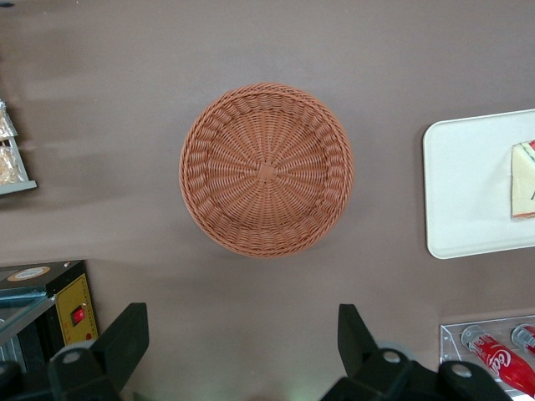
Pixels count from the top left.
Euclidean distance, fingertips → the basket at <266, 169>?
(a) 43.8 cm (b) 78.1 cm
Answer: a
